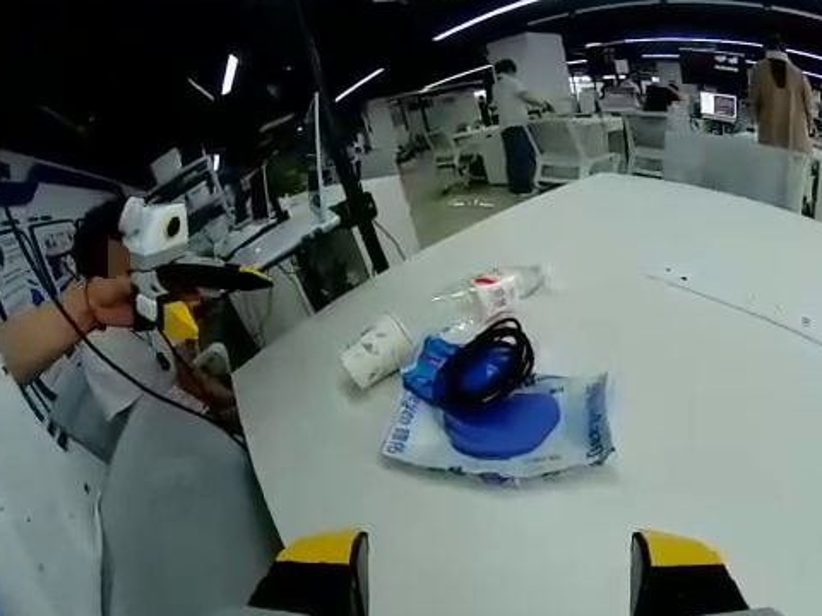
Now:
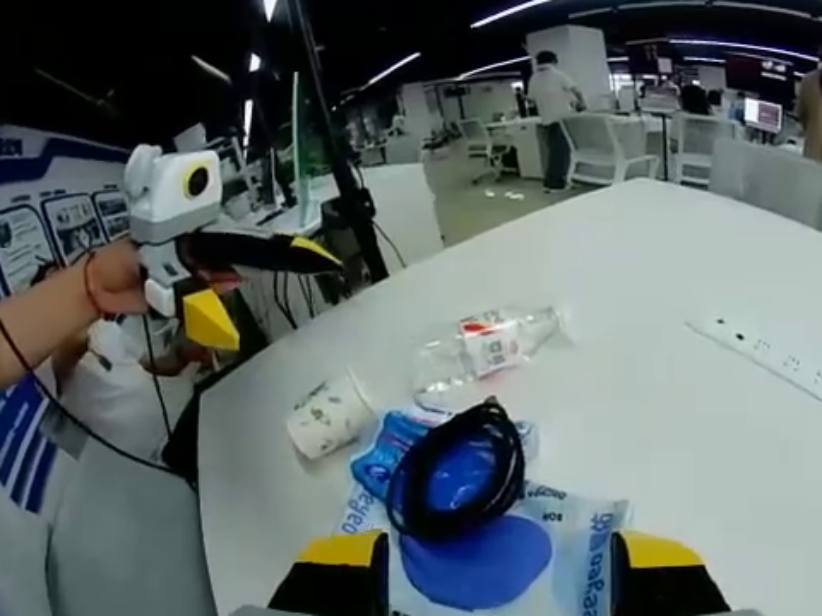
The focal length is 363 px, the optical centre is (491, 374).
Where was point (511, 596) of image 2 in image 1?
[535, 444]
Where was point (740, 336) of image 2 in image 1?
[684, 278]
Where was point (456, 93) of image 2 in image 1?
[419, 106]
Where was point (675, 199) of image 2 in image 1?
[631, 188]
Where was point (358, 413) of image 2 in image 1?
[401, 344]
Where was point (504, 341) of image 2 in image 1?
[505, 289]
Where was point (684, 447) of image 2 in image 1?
[645, 346]
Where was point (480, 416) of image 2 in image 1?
[499, 331]
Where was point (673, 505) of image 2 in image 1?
[643, 379]
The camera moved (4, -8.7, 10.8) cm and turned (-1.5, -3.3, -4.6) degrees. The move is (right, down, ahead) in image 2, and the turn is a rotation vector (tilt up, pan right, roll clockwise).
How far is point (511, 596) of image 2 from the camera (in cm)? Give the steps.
Match in image 1: (535, 444)
Lens distortion: too large to triangulate
Depth ≈ 19.6 cm
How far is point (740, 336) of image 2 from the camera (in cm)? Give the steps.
Match in image 1: (684, 278)
Lens distortion: too large to triangulate
Depth ≈ 33.9 cm
